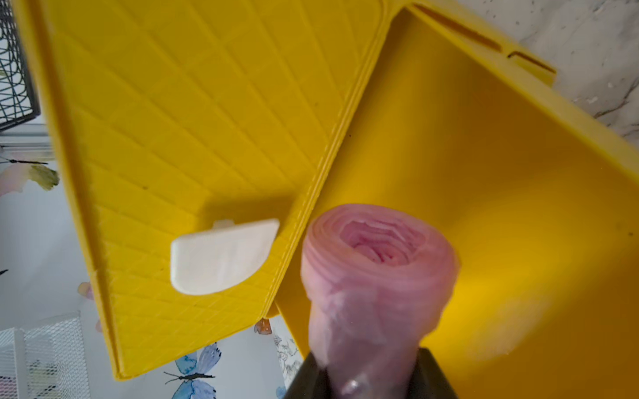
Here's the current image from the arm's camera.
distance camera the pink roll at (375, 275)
7.7 cm
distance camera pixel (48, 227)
57.9 cm
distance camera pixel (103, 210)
8.9 cm
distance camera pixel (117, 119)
7.3 cm
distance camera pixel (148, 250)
10.8 cm
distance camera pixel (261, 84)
8.1 cm
